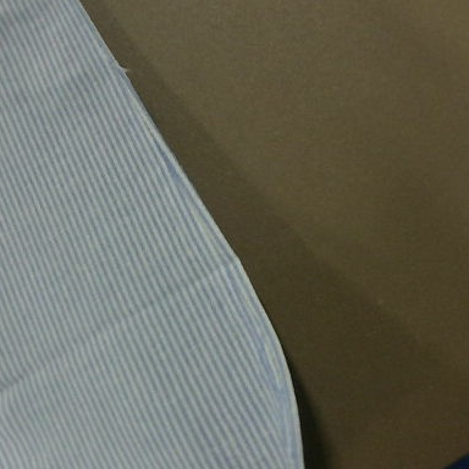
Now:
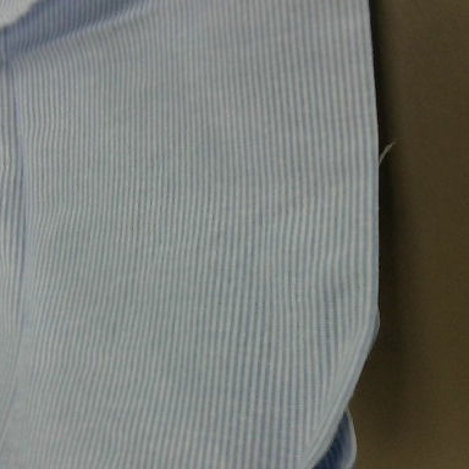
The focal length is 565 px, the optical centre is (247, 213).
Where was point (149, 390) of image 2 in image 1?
out of view
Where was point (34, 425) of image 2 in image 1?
out of view
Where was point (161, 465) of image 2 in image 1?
out of view
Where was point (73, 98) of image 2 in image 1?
out of view
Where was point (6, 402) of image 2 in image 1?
out of view
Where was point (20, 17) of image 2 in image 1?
out of view
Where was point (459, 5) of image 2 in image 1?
out of view
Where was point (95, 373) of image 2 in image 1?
out of view
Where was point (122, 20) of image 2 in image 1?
out of view
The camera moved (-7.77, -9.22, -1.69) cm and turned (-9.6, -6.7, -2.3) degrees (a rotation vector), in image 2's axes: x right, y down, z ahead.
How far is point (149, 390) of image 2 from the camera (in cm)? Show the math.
Same point in image 1: out of view, so can't triangulate
Depth by eye ≈ 20.9 cm
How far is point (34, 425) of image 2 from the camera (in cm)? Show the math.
Same point in image 1: out of view, so can't triangulate
Depth by eye ≈ 22.7 cm
